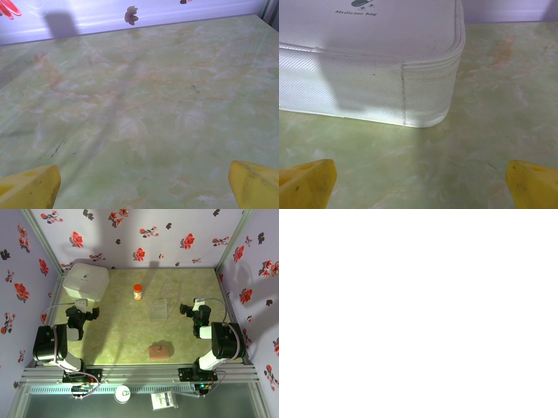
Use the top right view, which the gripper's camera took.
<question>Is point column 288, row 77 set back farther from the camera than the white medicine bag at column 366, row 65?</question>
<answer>yes</answer>
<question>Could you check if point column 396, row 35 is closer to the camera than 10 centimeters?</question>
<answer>no</answer>
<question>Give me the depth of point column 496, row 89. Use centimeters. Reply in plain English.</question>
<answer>Seen from the camera, point column 496, row 89 lies at a depth of 25.2 centimeters.</answer>
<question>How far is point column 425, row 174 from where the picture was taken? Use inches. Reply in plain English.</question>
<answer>In camera coordinates, point column 425, row 174 has a depth of 6.5 inches.</answer>
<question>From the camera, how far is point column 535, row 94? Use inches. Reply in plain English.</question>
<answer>The estimated depth of point column 535, row 94 from the camera is 9.8 inches.</answer>
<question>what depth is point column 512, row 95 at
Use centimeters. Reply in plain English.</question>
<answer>Relative to the camera, point column 512, row 95 sits at a depth of 24.5 centimeters.</answer>
